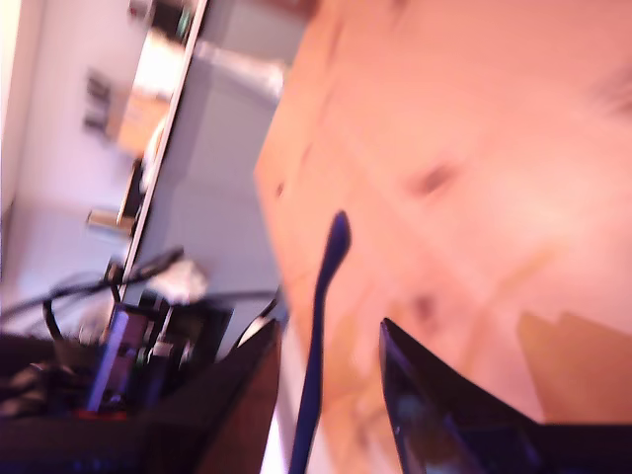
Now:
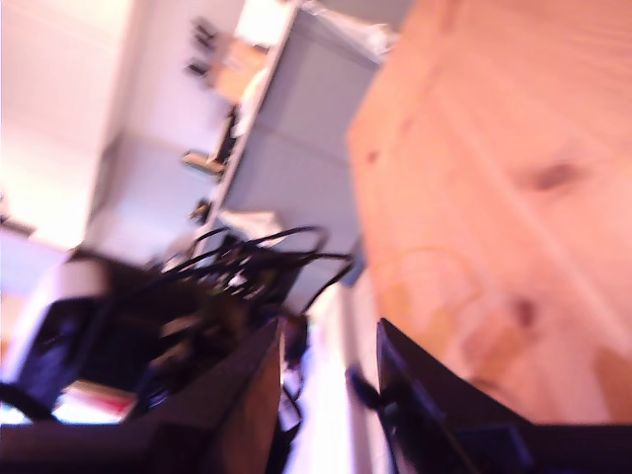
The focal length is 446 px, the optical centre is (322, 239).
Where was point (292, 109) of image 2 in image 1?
[200, 155]
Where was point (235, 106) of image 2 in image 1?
[140, 158]
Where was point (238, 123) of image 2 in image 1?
[145, 175]
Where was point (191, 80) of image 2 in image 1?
[89, 137]
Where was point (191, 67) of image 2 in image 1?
[88, 123]
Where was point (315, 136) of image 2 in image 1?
[227, 180]
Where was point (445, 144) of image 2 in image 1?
[340, 166]
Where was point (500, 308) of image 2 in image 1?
[404, 308]
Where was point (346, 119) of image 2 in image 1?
[255, 160]
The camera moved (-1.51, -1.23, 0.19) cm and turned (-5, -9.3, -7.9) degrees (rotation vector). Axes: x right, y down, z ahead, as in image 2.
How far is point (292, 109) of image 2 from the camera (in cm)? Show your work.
In image 1: (200, 155)
Lens distortion: small
Without the rotation = (200, 155) rotated by (5, 9.3, 7.9) degrees = (288, 106)
Disparity in x = 288 - 292 = -4 px, too small to triangulate
Depth ≈ 194.9 cm
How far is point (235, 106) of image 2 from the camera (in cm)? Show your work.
In image 1: (140, 158)
Lens distortion: small
Without the rotation = (140, 158) rotated by (5, 9.3, 7.9) degrees = (232, 103)
Disparity in x = 232 - 235 = -3 px, too small to triangulate
Depth ≈ 228.3 cm
